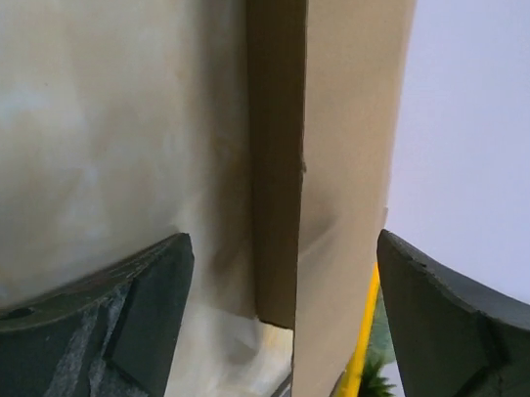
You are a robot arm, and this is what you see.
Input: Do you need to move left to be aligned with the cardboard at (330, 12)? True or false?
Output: False.
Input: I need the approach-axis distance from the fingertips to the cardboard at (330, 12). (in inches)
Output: 1.6
